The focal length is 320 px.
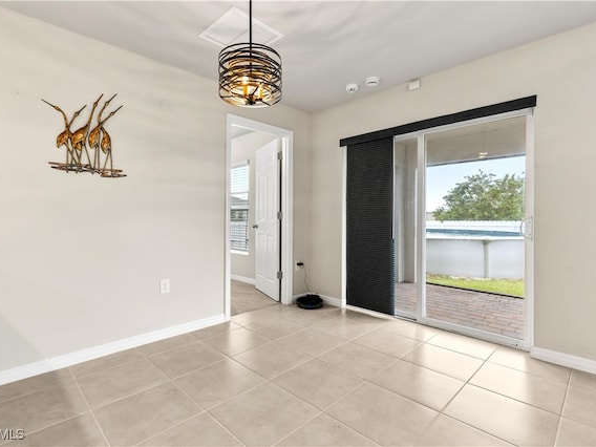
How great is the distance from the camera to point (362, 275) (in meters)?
3.74

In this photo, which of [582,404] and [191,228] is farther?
[191,228]

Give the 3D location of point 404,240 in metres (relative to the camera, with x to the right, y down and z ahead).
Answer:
(1.14, 0.19, 3.49)

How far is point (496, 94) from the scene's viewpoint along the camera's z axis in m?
2.76

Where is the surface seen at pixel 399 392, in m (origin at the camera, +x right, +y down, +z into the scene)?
(0.62, 1.05, 2.00)

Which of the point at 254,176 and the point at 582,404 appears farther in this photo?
the point at 254,176

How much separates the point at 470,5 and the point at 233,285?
433 centimetres

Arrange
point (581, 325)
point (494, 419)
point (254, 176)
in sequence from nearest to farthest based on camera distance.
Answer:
point (494, 419) → point (581, 325) → point (254, 176)

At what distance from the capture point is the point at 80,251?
237cm

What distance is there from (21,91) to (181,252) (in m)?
1.63

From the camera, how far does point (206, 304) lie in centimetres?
315

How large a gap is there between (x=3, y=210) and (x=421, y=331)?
3476 mm

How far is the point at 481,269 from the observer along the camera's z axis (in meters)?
3.05

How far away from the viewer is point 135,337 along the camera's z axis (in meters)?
2.67

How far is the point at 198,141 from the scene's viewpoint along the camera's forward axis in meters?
3.06

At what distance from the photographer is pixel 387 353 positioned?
259 cm

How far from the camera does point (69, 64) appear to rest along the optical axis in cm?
231

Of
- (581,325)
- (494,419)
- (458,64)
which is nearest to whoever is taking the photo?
(494,419)

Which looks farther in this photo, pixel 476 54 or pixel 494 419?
pixel 476 54

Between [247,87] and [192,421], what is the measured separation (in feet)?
5.92

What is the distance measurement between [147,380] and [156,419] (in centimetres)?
47

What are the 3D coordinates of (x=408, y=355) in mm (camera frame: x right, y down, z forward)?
(868, 1038, 2556)

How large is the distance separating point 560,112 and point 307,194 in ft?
8.56
